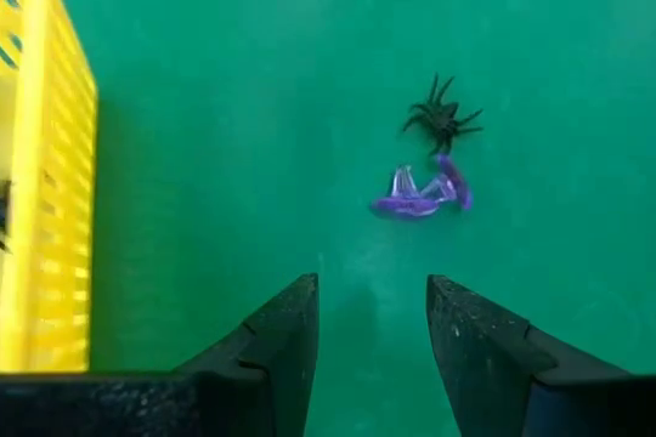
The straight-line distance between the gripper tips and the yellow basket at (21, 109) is 94 millimeters.
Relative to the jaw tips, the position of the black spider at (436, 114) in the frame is higher.
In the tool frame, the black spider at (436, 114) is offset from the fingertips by 30 millimeters right, 42 millimeters up and 70 millimeters forward.
